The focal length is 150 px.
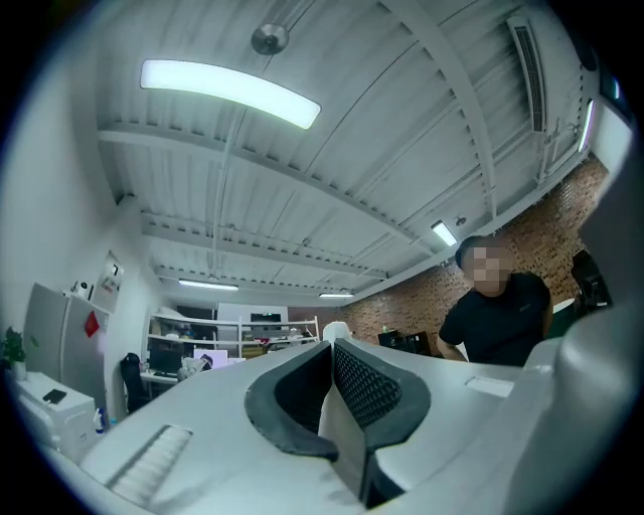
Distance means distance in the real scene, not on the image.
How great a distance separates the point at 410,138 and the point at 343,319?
17.625 ft

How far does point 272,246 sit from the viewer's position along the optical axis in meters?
2.46

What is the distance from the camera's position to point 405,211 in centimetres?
211.8

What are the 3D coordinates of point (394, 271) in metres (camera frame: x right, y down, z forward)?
(2.045, 0.313, 4.229)

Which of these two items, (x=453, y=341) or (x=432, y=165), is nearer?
(x=453, y=341)

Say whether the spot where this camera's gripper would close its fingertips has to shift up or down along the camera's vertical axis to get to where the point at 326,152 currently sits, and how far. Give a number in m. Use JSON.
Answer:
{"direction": "up", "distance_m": 1.083}

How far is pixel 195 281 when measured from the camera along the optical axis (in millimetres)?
2281

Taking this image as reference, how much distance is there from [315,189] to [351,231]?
1145mm

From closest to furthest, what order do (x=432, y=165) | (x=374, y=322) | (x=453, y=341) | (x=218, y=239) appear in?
(x=453, y=341) < (x=432, y=165) < (x=218, y=239) < (x=374, y=322)

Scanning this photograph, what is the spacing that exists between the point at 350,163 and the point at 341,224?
37.68 inches

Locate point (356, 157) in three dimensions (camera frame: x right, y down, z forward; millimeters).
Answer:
(312, -1038, 1332)

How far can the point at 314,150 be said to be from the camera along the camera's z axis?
48.34 inches

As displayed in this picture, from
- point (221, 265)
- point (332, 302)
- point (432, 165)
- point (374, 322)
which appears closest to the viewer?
point (432, 165)

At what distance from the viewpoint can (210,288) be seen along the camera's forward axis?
314.1 cm

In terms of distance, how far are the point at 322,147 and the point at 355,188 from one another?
0.64 meters

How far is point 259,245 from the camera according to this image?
2381 millimetres

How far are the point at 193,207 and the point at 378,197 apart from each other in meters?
2.37

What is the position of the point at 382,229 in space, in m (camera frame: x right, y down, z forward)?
(0.971, -0.521, 2.448)

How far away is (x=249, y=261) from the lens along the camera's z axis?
8.925 ft

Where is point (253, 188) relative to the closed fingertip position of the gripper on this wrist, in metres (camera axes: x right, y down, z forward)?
(-0.802, -0.844, 1.365)

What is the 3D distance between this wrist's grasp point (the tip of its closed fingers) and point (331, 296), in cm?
406.6

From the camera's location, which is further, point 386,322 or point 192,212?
point 386,322

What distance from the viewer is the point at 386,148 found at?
1.26 metres

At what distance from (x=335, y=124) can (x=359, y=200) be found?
972mm

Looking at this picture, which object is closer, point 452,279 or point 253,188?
point 253,188

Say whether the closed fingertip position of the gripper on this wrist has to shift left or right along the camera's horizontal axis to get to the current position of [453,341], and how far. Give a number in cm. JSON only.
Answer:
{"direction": "right", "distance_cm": 63.9}

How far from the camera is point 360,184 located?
1.64 meters
